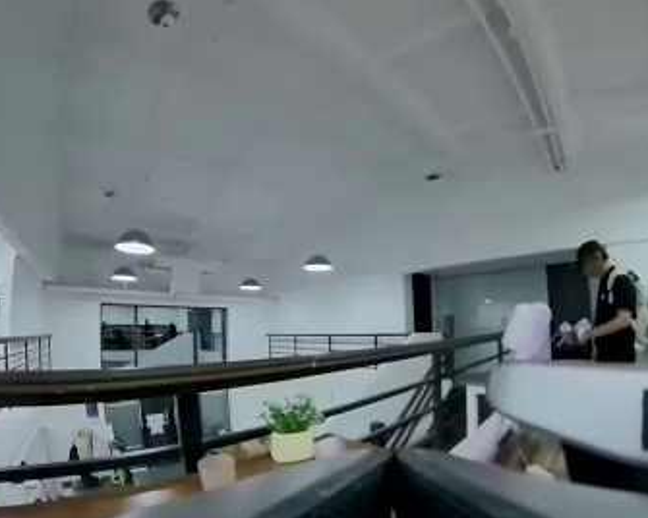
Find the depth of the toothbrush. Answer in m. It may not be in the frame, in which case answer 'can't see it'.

can't see it

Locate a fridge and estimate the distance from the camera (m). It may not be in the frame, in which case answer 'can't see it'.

can't see it

Locate the cup with one point. It may not be in the frame, in which case answer 'can't see it'.

x=215, y=470

Checking: how far is the spot at pixel x=333, y=35 from my camera right now in m?

2.31 m.

